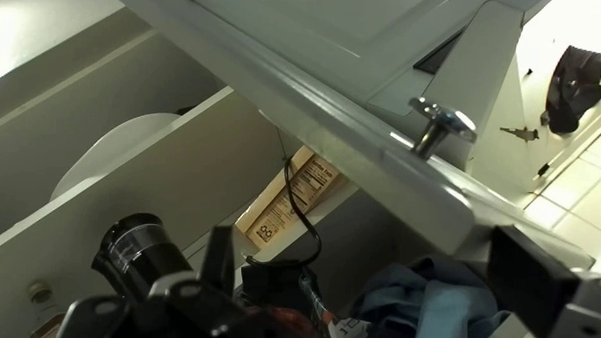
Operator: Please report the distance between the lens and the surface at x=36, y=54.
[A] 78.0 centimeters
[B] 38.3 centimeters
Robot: [A]
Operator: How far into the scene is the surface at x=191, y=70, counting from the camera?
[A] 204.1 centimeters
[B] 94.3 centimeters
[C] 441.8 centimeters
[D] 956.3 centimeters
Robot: [B]
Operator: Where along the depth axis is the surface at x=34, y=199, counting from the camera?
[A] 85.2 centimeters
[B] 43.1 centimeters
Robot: [A]
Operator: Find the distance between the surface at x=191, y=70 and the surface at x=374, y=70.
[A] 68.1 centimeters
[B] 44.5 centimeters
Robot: [B]
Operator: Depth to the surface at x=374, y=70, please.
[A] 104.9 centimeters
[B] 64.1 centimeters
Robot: [B]
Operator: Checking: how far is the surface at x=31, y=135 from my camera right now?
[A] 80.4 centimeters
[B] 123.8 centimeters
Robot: [A]
